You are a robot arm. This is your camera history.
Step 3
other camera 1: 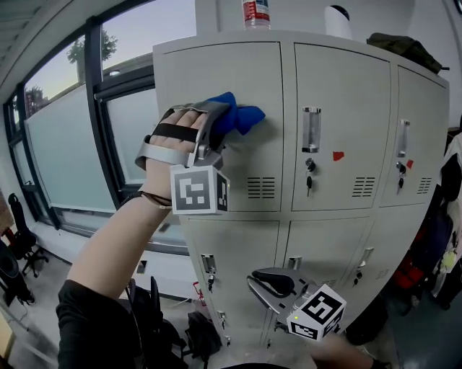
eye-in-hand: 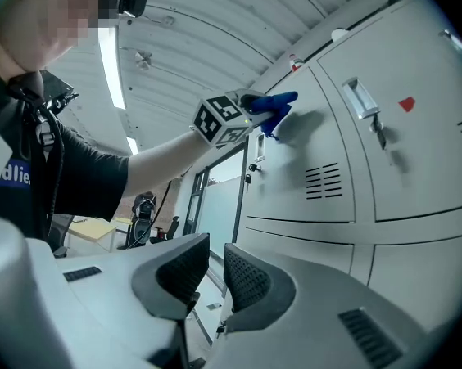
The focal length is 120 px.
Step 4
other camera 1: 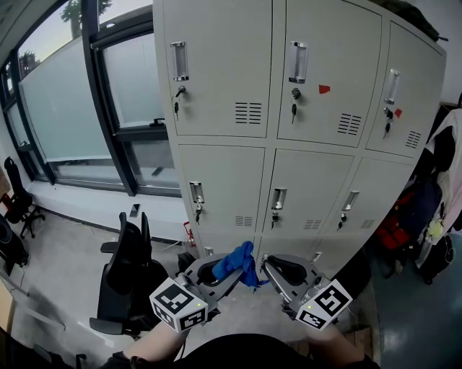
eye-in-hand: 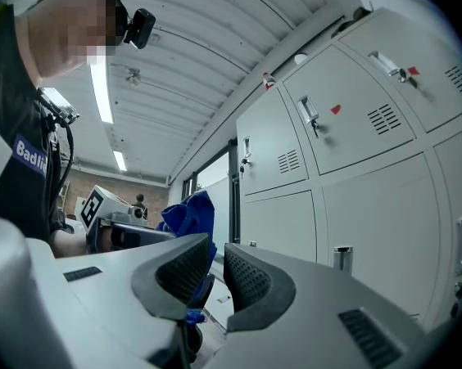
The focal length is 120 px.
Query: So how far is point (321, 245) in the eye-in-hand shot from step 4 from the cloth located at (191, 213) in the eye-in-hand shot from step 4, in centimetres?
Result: 32.0 cm.
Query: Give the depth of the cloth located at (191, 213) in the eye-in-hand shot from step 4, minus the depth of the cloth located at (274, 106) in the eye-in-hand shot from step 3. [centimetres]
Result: -11.7 cm.
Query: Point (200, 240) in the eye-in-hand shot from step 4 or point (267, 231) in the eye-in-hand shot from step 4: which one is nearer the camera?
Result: Point (200, 240) in the eye-in-hand shot from step 4.
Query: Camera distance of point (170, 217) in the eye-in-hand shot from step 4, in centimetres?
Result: 12.0 cm.
